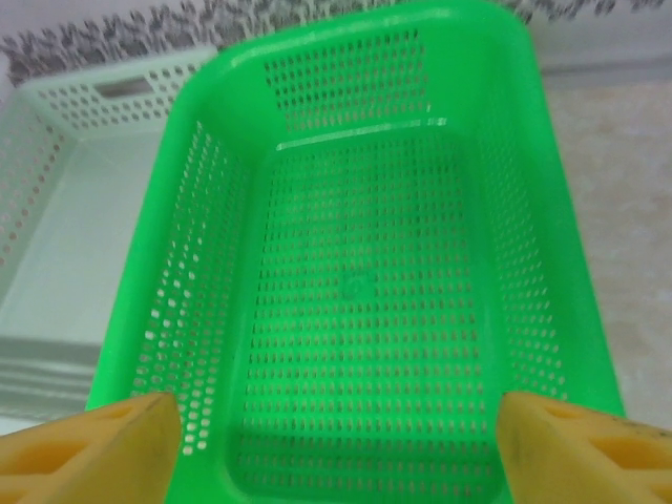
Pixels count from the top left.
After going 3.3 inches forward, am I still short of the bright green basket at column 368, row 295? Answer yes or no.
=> Yes
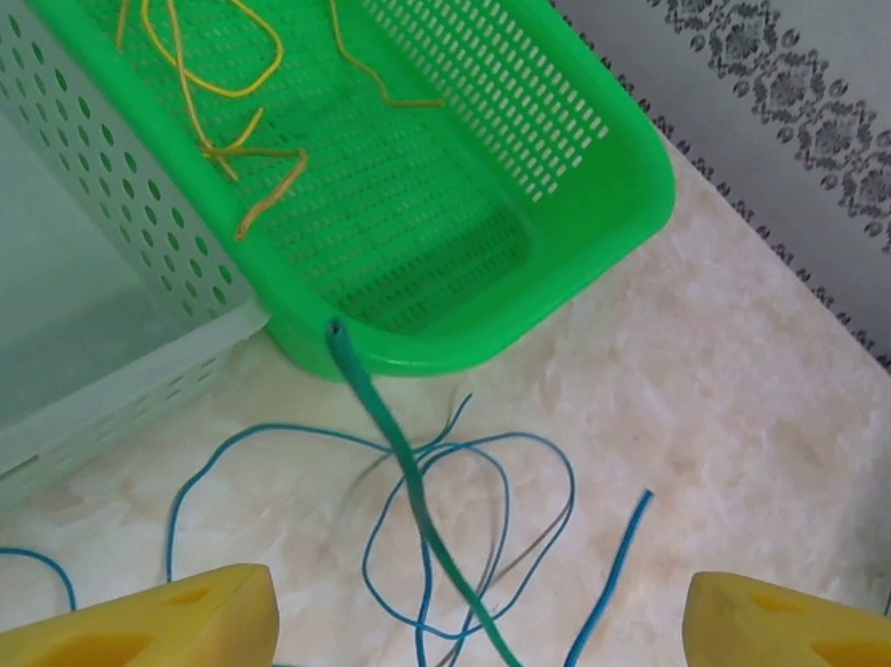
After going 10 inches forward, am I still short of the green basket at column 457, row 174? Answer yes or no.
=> Yes
